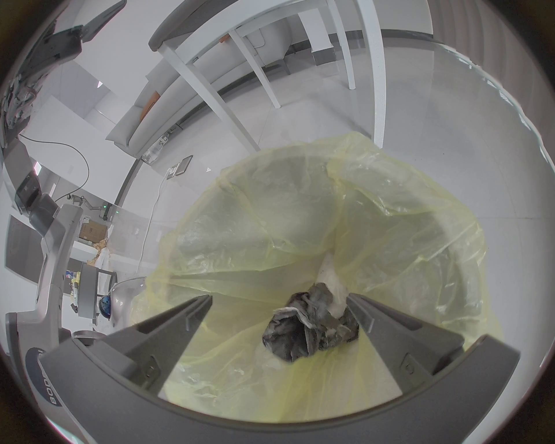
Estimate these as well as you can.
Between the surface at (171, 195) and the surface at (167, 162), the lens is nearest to the surface at (171, 195).
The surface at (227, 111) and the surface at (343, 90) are 0.515 meters apart.
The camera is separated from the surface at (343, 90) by 0.468 meters.
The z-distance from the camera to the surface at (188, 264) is 0.130 meters.
